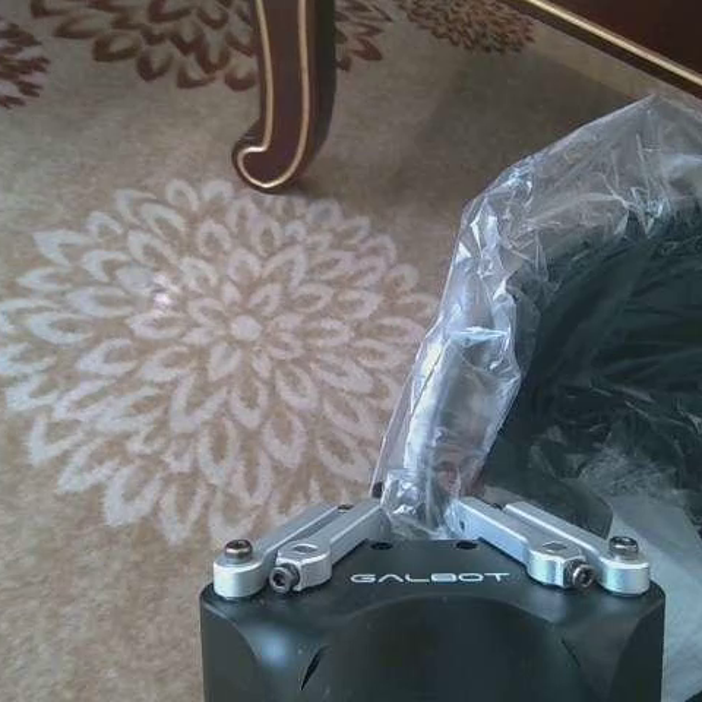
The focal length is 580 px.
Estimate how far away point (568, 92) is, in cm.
100.8
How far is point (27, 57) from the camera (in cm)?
70.1
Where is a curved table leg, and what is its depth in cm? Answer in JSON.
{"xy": [277, 149], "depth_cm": 63.5}
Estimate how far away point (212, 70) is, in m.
0.782
